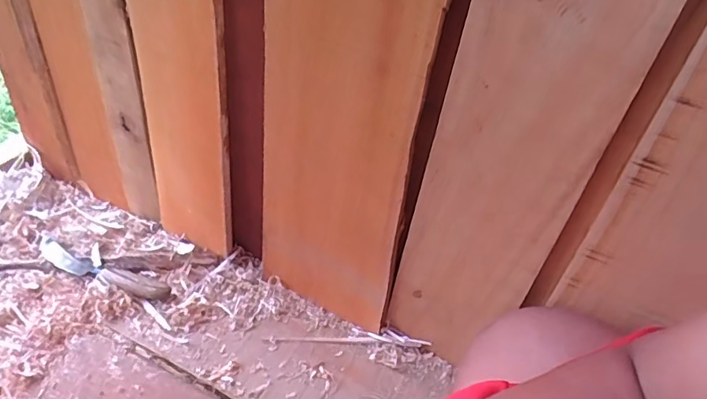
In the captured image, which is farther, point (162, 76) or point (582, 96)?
point (162, 76)

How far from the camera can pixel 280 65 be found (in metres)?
0.474

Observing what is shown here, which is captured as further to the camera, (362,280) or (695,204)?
(362,280)

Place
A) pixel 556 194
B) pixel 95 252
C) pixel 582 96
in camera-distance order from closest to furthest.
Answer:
pixel 582 96 → pixel 556 194 → pixel 95 252

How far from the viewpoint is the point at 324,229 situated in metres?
0.560

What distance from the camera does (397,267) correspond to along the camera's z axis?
0.569m

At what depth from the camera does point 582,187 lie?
422mm

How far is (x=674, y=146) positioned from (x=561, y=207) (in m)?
0.100

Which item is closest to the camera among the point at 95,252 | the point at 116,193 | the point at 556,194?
the point at 556,194

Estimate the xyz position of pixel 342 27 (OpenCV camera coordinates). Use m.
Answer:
(-0.010, -0.144, 0.427)

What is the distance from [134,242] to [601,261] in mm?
587

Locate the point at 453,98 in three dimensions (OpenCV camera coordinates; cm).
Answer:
(8.3, -8.3, 42.2)

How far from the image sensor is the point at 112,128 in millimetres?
655

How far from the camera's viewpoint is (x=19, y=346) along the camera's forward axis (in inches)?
22.58

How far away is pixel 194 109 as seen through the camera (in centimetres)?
56.5

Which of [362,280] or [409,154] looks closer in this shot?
[409,154]

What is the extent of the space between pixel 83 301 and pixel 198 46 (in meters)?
0.347

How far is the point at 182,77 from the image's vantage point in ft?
1.790

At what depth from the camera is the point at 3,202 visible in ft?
2.294

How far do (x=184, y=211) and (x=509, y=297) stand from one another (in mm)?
427

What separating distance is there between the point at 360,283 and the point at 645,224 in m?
0.305

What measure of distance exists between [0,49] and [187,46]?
0.319 meters

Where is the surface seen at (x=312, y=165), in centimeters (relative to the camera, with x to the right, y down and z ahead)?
(-4.1, -3.3, 50.6)
